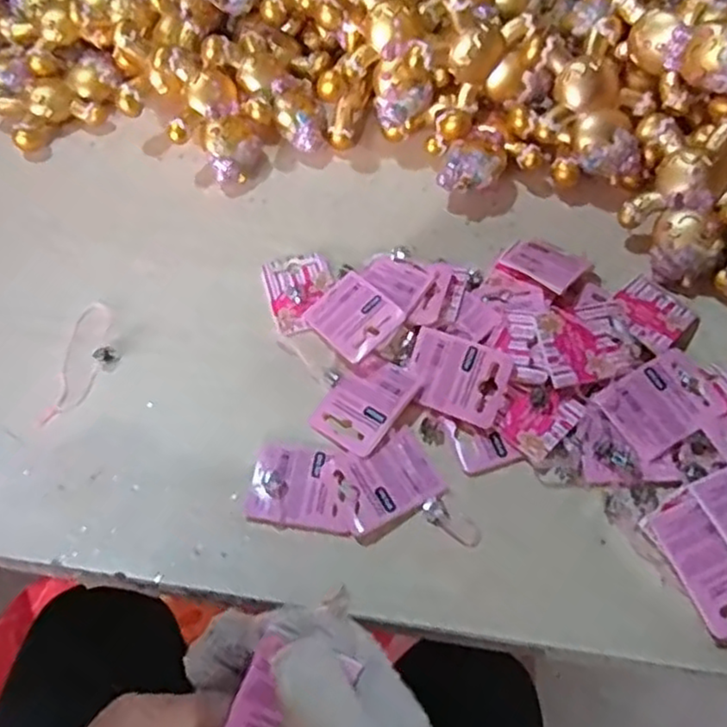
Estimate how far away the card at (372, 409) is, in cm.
41.3
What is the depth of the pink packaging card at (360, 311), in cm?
44.7
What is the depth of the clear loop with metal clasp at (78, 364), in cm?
44.6
